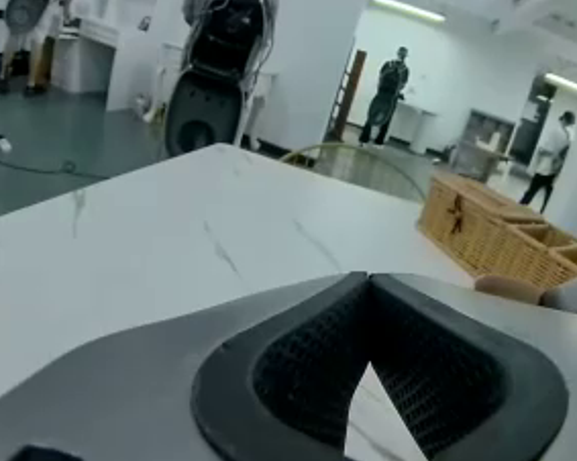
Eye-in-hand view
Let me know the depth of the point at (x=443, y=103). Roughly is fine. Don't use digits. Four hundred twenty-eight centimetres.
Give the depth of the point at (x=149, y=19) relative to the camera. Roughly is fine. Don't use digits. Two hundred fifty-five centimetres.
Need to know how much deeper the point at (x=520, y=109) is than the point at (x=402, y=207). Roughly is fine. Don't use digits. Three hundred thirty-eight centimetres.
If you measured from the camera, would the point at (x=135, y=66) or the point at (x=343, y=21) be closer? The point at (x=343, y=21).
